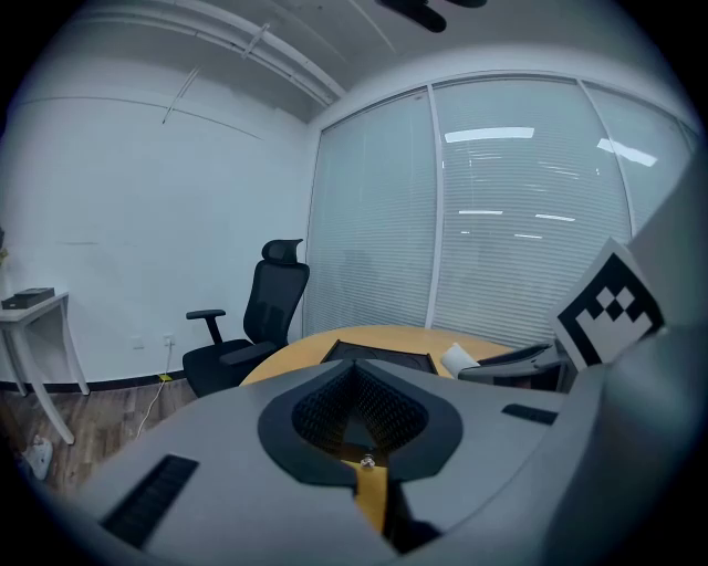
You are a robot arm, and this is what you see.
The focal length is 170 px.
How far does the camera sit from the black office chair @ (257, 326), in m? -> Approximately 0.955 meters.
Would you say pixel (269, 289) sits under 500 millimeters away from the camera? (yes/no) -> No
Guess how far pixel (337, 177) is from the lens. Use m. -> About 1.236 meters.
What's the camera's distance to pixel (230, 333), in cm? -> Approximately 118.4 centimeters.
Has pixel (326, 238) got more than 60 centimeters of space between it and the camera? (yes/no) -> Yes
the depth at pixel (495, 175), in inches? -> Close to 24.0 inches.
